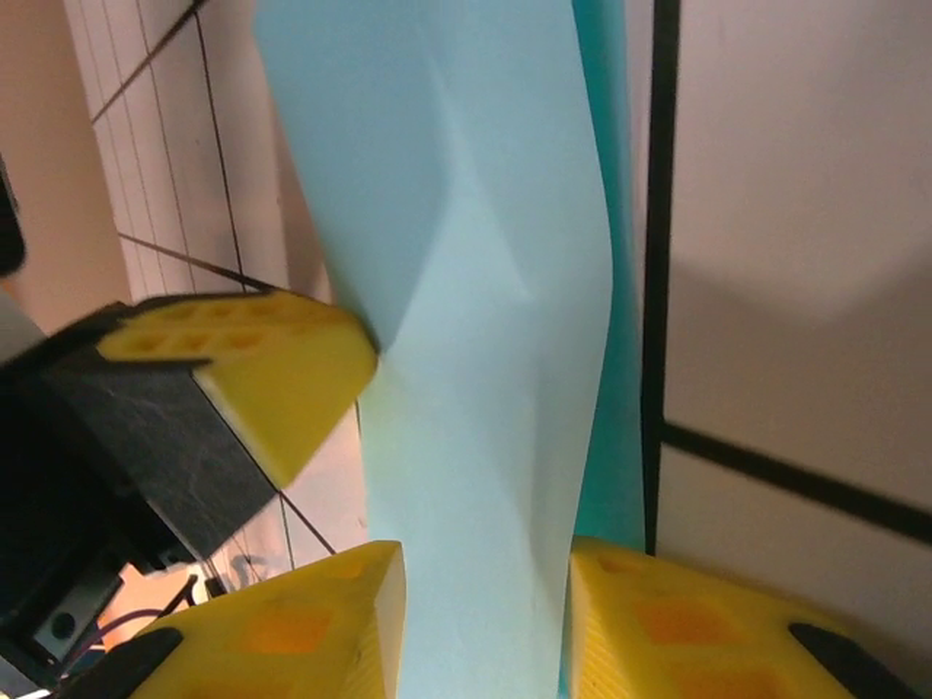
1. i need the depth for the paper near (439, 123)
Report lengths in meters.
0.104
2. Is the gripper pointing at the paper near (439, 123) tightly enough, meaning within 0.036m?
No
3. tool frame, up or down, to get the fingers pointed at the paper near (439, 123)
up
